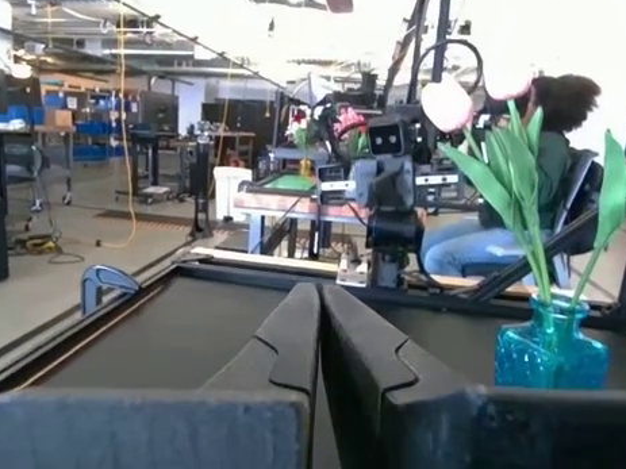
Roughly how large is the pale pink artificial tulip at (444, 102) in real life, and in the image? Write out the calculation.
Actual span ≈ 4.7 cm
Edge pixels: (430, 84), (464, 126)
Apparent span = sqrt((464 - 430)^2 + (126 - 84)^2) = 54 px
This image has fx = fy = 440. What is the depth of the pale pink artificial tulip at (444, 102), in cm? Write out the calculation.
Depth = focal length * actual span / apparent span = 440 * 4.7 / 54 = 38.3 cm
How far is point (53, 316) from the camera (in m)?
2.62
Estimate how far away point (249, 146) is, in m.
5.24
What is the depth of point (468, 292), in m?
0.70
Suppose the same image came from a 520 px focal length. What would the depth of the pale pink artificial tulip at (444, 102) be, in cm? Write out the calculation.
Depth = focal length * actual span / apparent span = 520 * 4.7 / 54 = 45.3 cm
